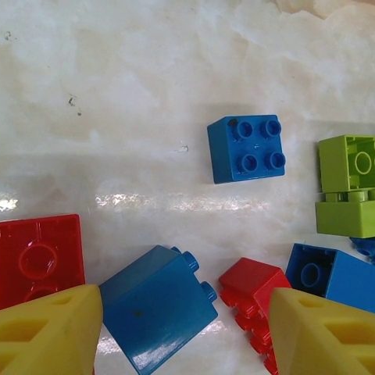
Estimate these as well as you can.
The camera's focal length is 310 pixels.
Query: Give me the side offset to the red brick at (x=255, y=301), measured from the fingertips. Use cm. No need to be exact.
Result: 3 right
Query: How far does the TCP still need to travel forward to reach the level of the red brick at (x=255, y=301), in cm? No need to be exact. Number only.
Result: 3
